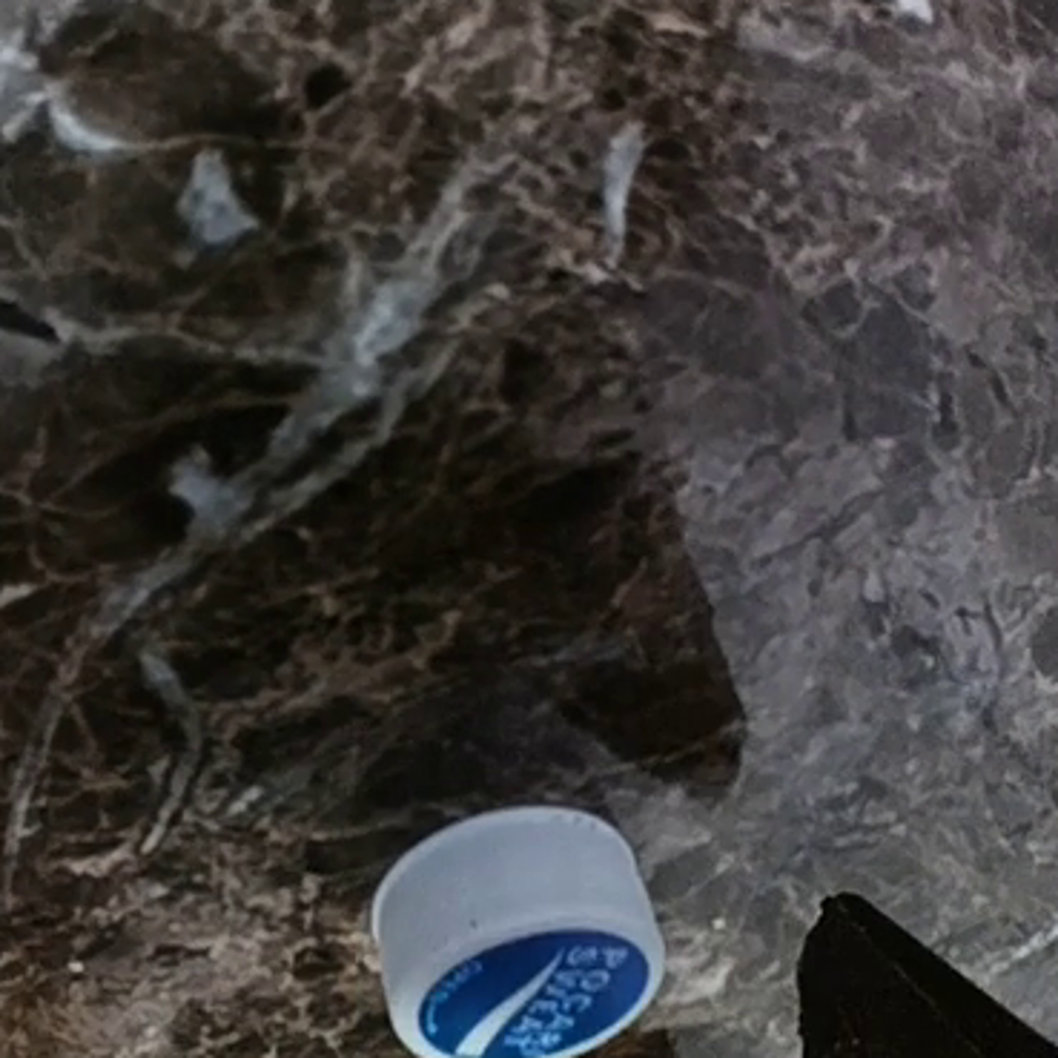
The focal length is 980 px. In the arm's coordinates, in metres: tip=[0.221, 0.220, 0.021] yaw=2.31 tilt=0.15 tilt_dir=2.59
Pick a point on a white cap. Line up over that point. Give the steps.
White cap: at (517, 939)
Where the gripper would land: (389, 965)
Error right in the image ≈ 0.012 m
Error up in the image ≈ 0.007 m
Image right, in the arm's axes = (cos(yaw), sin(yaw)) = (cos(2.31), sin(2.31)) = (-0.674, 0.739)
Image up, in the arm's axes = (-sin(yaw), cos(yaw)) = (-0.739, -0.674)
Move = error right × image right + error up × image up = 0.012 × (-0.674, 0.739) + 0.007 × (-0.739, -0.674) = (-0.013, 0.004) m
New position = tip + move = (0.221, 0.220) + (-0.013, 0.004) = (0.208, 0.224) m
Distance to move = √((-0.013)² + 0.004²) = 0.014 m
Lined up before the move (within 0.02 m)? 0.014 < 0.02, so yes
